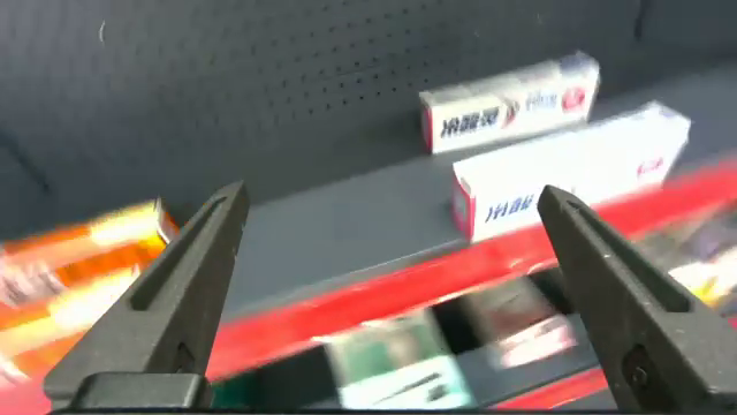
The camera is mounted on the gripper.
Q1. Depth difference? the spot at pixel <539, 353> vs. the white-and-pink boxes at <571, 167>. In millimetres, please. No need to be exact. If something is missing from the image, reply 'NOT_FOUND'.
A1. 331 millimetres.

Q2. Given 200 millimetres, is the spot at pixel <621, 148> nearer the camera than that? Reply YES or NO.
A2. NO.

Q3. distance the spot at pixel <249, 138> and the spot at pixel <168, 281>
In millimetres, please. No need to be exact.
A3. 443 millimetres.

